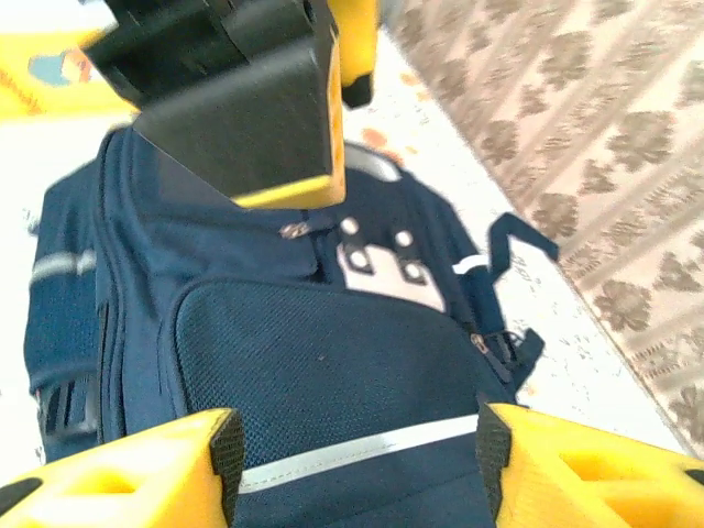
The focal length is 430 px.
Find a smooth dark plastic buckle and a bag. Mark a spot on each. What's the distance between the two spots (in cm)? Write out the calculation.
Smooth dark plastic buckle: pixel (57, 400), depth ≈ 22.1 cm
Bag: pixel (343, 323), depth ≈ 25.6 cm
Offset across the image ≈ 15.2 cm
Depth offset = 25.6 − 22.1 = 3.5 cm
Distance = √(offset across the image² + depth offset²) = √(15.2² + 3.5²) = 15.6 cm
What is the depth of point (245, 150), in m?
0.12
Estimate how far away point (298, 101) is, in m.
0.11
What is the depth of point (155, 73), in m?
0.12
